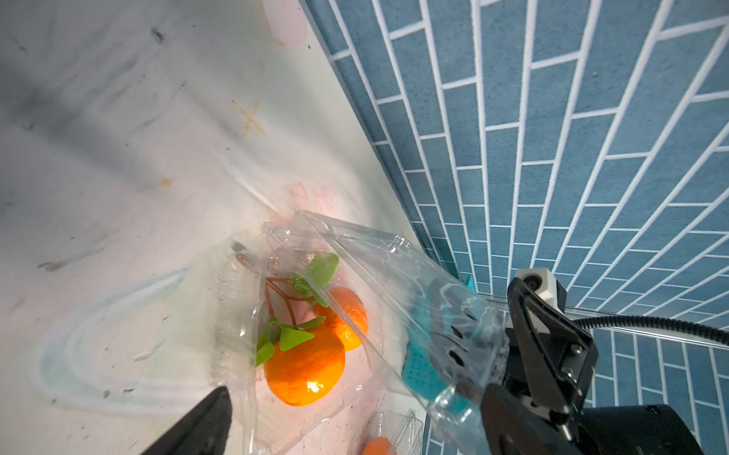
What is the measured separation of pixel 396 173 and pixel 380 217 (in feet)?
0.31

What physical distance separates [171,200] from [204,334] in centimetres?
8.4

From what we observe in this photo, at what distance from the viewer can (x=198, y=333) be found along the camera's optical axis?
0.17m

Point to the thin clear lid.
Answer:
(386, 271)

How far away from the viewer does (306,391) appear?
17.7 centimetres

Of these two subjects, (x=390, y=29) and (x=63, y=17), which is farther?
(x=390, y=29)

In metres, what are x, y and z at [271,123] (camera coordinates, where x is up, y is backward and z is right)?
(0.092, -0.207, -0.069)

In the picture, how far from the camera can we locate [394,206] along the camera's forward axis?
42.4cm

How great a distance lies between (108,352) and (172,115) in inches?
4.91

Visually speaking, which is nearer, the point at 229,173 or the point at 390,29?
the point at 229,173

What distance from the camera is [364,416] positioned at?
38.6cm

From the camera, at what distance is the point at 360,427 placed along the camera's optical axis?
377 mm

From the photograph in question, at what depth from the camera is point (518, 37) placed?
227mm

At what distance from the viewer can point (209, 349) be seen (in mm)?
176

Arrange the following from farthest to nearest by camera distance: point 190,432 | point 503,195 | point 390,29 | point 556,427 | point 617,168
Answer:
point 503,195, point 617,168, point 390,29, point 556,427, point 190,432

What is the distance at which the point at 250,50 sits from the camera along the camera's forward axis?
0.19m

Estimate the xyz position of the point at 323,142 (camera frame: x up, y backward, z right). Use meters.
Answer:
(0.098, -0.264, -0.034)

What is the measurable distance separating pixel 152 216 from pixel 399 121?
11.77 inches
